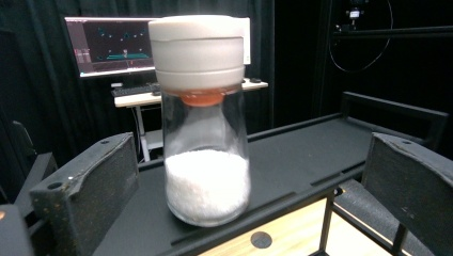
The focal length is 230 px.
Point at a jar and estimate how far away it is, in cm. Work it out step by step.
Location: (203, 166)
Endpoints: (195, 15), (205, 226)
Span in pixels = sqrt((205 - 195)^2 + (226 - 15)^2) = 211 px
Physical span: about 12.7 cm
Distance from the camera = focal length * physical span / span in pixels = 230 * 12.7 / 211 = 13.8 cm
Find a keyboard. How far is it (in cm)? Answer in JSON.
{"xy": [150, 88], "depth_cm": 172.5}
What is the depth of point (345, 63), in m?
1.300
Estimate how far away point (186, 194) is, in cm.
15.0
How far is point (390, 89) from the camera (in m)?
1.100
